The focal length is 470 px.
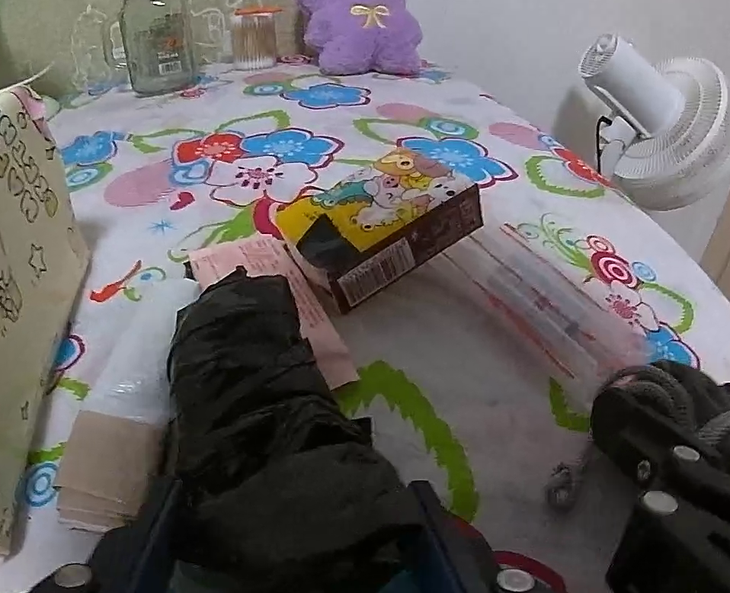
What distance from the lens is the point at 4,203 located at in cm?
11.9

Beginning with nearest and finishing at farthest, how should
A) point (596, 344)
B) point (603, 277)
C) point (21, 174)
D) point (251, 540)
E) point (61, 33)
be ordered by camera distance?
point (251, 540), point (21, 174), point (596, 344), point (603, 277), point (61, 33)

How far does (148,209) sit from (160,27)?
0.304m

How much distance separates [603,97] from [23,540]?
0.793 meters

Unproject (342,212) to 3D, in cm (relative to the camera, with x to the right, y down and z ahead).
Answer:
(-0.8, -3.3, 18.4)

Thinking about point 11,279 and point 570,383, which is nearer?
point 11,279

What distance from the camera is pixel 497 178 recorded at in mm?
290

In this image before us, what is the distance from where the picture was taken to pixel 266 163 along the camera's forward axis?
28.9cm

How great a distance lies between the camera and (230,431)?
0.104m

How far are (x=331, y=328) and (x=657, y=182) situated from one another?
2.118 feet

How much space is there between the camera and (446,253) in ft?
0.709

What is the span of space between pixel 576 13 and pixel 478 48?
21.3 cm

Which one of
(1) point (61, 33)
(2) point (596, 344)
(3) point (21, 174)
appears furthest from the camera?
(1) point (61, 33)

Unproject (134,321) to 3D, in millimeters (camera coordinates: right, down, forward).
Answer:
(-81, 7, 152)

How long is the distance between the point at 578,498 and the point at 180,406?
0.122 m

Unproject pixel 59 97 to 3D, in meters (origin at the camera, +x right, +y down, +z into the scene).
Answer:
(-0.413, -0.305, 0.521)

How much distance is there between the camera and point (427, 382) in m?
0.159

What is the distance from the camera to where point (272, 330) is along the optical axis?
129mm

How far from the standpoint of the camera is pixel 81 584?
2.28 inches

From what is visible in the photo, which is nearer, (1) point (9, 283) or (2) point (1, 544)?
(2) point (1, 544)

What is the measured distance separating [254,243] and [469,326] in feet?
0.323

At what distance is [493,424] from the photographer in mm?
147

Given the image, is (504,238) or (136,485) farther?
(504,238)
